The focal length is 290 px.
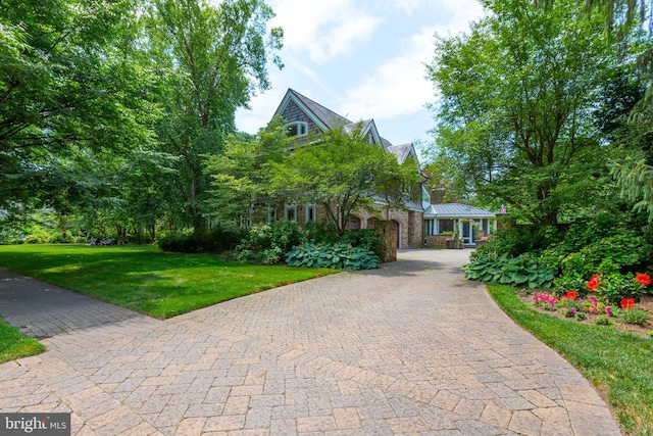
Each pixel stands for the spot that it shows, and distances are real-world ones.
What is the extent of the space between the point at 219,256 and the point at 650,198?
14359 millimetres

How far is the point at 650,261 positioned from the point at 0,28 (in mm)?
12776

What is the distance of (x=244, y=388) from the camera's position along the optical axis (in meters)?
2.75

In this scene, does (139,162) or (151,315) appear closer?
(151,315)

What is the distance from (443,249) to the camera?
2194cm

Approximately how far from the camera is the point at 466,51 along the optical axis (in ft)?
29.9

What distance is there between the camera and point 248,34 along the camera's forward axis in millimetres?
17953

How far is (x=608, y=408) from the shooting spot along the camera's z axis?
2416mm

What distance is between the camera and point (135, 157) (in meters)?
10.5

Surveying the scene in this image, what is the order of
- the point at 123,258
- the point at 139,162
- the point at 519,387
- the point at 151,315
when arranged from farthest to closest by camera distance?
the point at 123,258, the point at 139,162, the point at 151,315, the point at 519,387

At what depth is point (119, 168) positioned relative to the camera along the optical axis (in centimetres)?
1147

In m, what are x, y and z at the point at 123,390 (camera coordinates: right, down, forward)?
(-1.87, 1.59, 2.72)

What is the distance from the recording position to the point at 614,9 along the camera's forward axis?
207 inches

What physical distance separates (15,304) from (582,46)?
13.8 meters

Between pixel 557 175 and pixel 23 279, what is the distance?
598 inches

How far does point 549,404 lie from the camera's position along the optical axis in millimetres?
2498

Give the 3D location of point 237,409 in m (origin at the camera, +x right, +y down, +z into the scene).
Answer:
(-0.74, 1.59, 2.43)

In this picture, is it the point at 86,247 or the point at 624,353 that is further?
the point at 86,247

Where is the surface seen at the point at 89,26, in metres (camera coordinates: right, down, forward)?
(-5.90, -4.77, 7.31)

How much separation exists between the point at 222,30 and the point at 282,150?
29.9ft

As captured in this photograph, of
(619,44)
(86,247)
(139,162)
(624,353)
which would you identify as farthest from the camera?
(86,247)

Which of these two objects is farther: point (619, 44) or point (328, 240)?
point (328, 240)

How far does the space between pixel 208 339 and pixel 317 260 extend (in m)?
7.01
